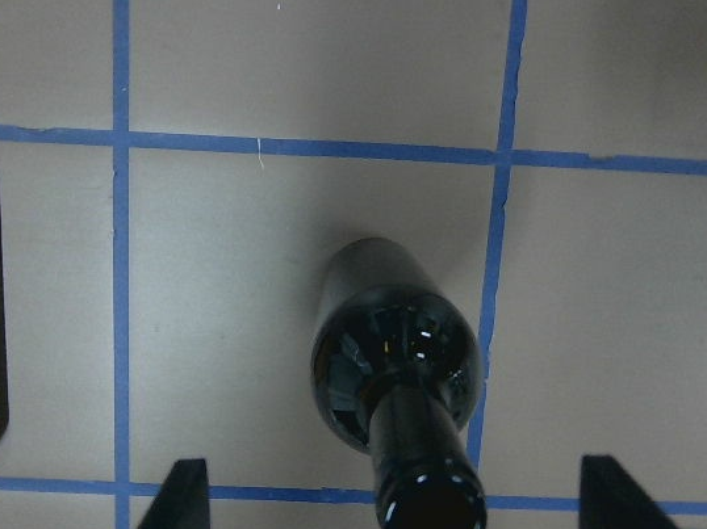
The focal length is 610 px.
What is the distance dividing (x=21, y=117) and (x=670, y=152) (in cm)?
41.1

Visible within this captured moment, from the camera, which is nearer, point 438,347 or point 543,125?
point 438,347

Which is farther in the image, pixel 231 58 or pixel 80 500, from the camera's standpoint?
pixel 80 500

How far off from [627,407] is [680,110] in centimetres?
20.0

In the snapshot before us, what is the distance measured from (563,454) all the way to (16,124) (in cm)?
42.3

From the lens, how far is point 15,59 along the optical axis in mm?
367

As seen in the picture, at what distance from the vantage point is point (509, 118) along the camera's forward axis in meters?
0.38

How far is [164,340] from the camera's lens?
1.329 ft

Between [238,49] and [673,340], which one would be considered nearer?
[238,49]

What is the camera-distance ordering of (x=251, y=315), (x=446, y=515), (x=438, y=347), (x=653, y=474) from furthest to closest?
(x=653, y=474) > (x=251, y=315) > (x=438, y=347) > (x=446, y=515)

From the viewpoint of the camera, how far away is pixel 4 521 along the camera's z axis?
0.43 m

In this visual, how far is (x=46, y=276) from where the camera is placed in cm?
39.4

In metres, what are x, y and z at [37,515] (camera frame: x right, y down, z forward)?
(-0.222, 0.177, 0.428)

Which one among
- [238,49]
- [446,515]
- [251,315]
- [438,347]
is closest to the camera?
[446,515]

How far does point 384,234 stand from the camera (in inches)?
15.54

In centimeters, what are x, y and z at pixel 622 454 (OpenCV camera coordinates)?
(18.7, 13.3, 43.0)

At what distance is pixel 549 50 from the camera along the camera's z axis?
1.230ft

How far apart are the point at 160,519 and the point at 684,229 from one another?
0.39m

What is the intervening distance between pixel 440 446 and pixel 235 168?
0.26 meters

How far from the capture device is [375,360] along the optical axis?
23.0 cm

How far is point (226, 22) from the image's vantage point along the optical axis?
36.6 centimetres

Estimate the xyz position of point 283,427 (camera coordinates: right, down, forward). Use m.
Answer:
(-0.048, 0.112, 0.420)

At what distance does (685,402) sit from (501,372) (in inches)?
5.13
